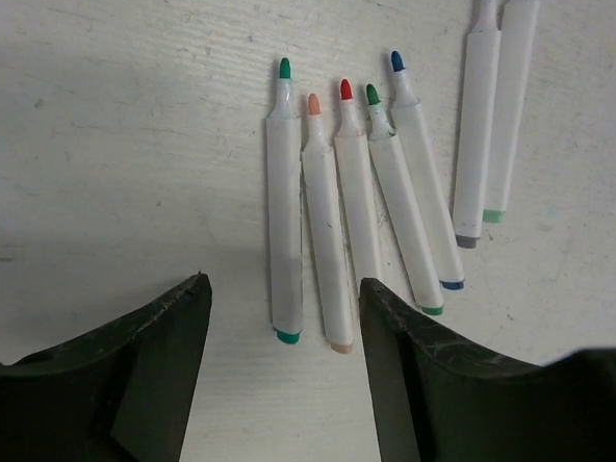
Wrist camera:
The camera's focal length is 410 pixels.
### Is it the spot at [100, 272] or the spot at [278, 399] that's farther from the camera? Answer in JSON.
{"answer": "spot at [278, 399]"}

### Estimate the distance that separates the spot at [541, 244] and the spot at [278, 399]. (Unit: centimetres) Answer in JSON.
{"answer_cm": 16.2}

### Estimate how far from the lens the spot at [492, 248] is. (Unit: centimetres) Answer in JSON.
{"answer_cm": 21.2}

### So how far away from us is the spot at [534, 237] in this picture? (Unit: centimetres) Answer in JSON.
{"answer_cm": 22.0}

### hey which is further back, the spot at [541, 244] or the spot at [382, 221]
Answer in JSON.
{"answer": "spot at [541, 244]"}

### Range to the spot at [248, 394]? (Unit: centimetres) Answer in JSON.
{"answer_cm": 18.6}

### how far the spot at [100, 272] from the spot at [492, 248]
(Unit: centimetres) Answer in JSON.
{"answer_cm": 18.3}

